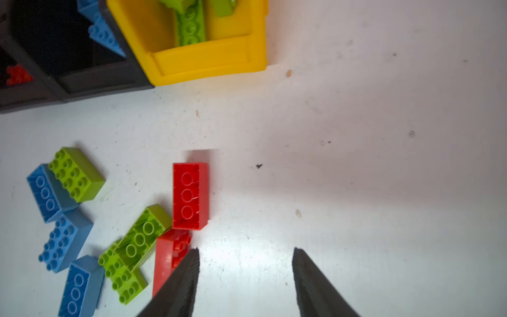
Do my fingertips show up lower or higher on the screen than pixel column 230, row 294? The fingertips are higher in the photo.
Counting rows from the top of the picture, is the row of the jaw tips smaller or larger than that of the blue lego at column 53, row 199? The row number is larger for the jaw tips.
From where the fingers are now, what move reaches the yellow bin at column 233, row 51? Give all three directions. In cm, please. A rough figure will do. The fingertips need to go 1 centimeter left, 10 centimeters up and 12 centimeters forward.
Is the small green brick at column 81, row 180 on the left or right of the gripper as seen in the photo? Pretty sure it's left.
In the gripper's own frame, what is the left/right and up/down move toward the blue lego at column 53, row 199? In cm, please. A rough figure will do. The in-plane displacement from the gripper axis to the blue lego at column 53, row 199 amounts to 23 centimeters left and 6 centimeters down.
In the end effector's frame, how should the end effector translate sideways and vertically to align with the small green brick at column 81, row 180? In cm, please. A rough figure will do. To line the gripper up with the small green brick at column 81, row 180 in its own frame, it should move 19 centimeters left and 3 centimeters down.
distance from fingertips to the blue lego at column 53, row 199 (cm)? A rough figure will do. 27 centimeters.
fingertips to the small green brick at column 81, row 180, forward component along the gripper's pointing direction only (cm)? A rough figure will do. 12 centimeters or so.
